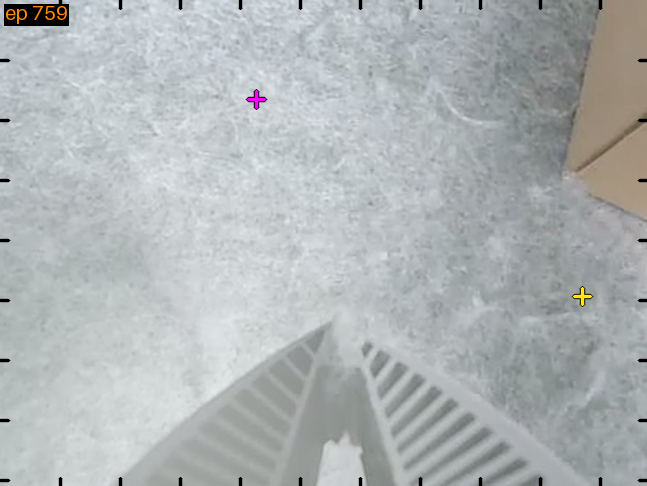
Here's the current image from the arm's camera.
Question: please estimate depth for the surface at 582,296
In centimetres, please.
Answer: I'd estimate 21 centimetres.

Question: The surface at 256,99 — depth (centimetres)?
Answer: That's 20 centimetres.

